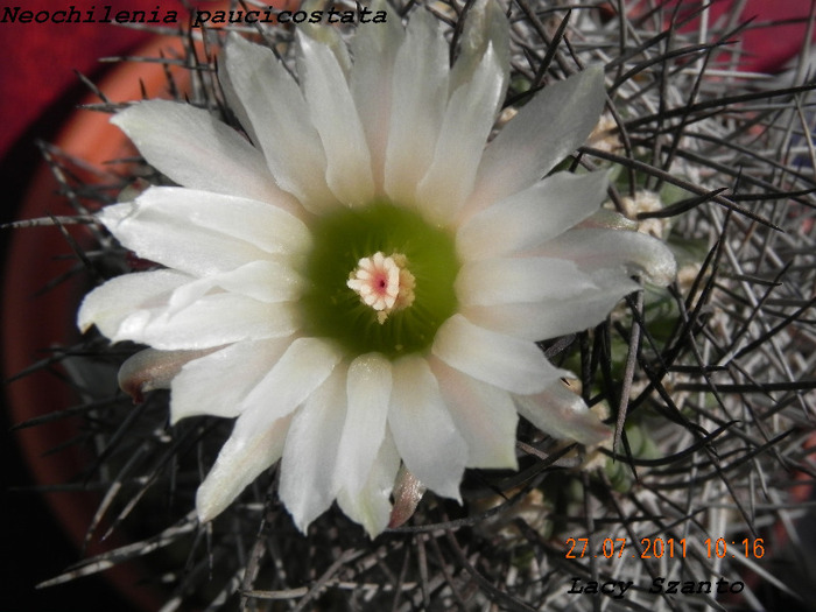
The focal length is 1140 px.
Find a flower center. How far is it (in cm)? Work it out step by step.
Position in the image: (379, 280)
Opposite edges: (309, 286), (457, 273)
Span in the image = √((457 − 309)² + (286 − 273)²) = 149 px
Actual span ≈ 1.3 cm
Distance from the camera = focal length × actual span ÷ span in the image = 1140 × 1.3 ÷ 149 = 9.9 cm
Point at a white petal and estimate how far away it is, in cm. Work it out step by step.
Position in the image: (204, 230)
Opposite edges: (97, 216), (309, 237)
Span in the image = √((309 − 97)² + (237 − 216)²) = 213 px
Actual span ≈ 1.6 cm
Distance from the camera = focal length × actual span ÷ span in the image = 1140 × 1.6 ÷ 213 = 8.6 cm
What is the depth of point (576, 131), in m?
0.080
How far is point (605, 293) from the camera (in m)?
0.078
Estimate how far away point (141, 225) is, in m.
0.083
